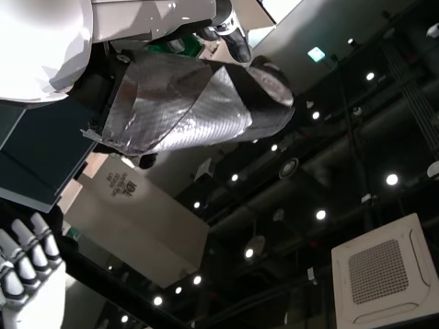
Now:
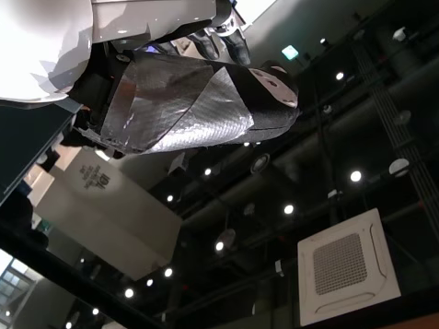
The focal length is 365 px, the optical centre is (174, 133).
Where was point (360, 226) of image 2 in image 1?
[398, 231]
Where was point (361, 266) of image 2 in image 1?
[401, 274]
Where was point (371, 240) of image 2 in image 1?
[411, 247]
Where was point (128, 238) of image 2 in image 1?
[155, 245]
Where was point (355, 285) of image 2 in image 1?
[396, 294]
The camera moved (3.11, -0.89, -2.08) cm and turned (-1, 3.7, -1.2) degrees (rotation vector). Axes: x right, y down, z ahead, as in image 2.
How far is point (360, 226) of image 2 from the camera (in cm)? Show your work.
In image 1: (398, 231)
Lens distortion: small
With the camera's turn undone = (398, 231) rotated by (1, -3.7, 1.2) degrees = (364, 225)
Shift in x = 364 - 360 = 4 px, too small to triangulate
Depth by eye ≈ 341.6 cm
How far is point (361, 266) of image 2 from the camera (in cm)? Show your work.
In image 1: (401, 274)
Lens distortion: small
With the camera's turn undone = (401, 274) rotated by (1, -3.7, 1.2) degrees = (365, 266)
Shift in x = 365 - 361 = 4 px, too small to triangulate
Depth by eye ≈ 313.1 cm
